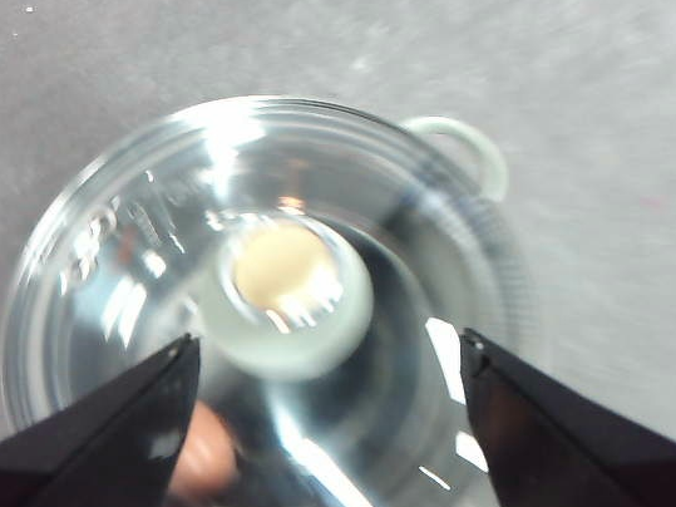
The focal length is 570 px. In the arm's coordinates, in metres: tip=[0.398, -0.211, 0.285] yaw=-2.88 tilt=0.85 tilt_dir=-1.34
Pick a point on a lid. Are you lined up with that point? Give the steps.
Lid: pixel (142, 249)
Where the gripper would land if lowered straight down: (315, 471)
Offset right in the picture ~ -0.096 m
Offset up in the picture ~ 0.101 m
Picture right, in the arm's axes = (cos(yaw), sin(yaw)) = (cos(-2.88), sin(-2.88)) = (-0.966, -0.259)
Picture up, in the arm's axes = (-sin(yaw), cos(yaw)) = (0.259, -0.966)
Move = offset right * picture right + offset up * picture up = -0.096 * (-0.966, -0.259) + 0.101 * (0.259, -0.966) = (0.119, -0.073) m
Target = tip + move = (0.398, -0.211) + (0.119, -0.073) = (0.517, -0.284) m
Length of the move = sqrt(0.119**2 + (-0.073)**2) = 0.140 m
Lined up (within 0.02 m)? 0.140 >= 0.02, so no
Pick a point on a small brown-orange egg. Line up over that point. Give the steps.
Small brown-orange egg: pixel (203, 461)
Where the gripper would land if lowered straight down: (315, 471)
Offset right in the picture ~ -0.060 m
Offset up in the picture ~ -0.001 m
Picture right, in the arm's axes = (cos(yaw), sin(yaw)) = (cos(-2.88), sin(-2.88)) = (-0.966, -0.259)
Picture up, in the arm's axes = (-sin(yaw), cos(yaw)) = (0.259, -0.966)
Move = offset right * picture right + offset up * picture up = -0.060 * (-0.966, -0.259) + (-0.001) * (0.259, -0.966) = (0.058, 0.017) m
Target = tip + move = (0.398, -0.211) + (0.058, 0.017) = (0.456, -0.194) m
Length of the move = sqrt(0.058**2 + 0.017**2) = 0.060 m
Lined up before moving (within 0.02 m)? 0.060 >= 0.02, so no
